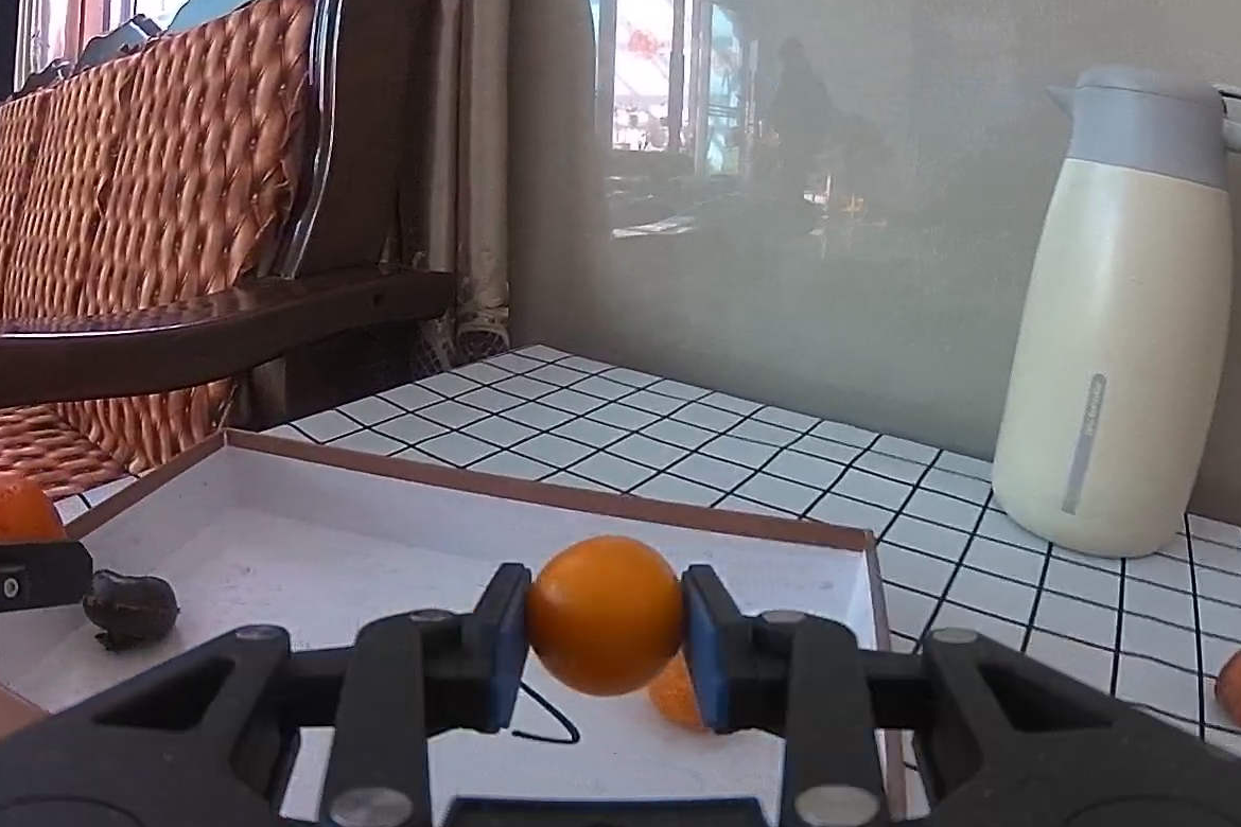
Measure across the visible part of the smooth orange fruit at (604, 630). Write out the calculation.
Real size ≈ 2.8 cm
Endpoints: (604, 535), (604, 694)
Apparent size = 694 - 535 = 159 px
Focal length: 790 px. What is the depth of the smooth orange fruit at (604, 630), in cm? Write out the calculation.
Distance from the camera = focal length · real size / apparent size = 790 · 2.8 / 159 = 13.9 cm
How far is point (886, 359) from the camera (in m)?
0.59
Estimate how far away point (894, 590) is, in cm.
37.1
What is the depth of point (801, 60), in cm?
57.3
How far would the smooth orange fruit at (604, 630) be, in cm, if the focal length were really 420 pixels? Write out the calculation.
Distance from the camera = focal length · real size / apparent size = 420 · 2.8 / 159 = 7.4 cm
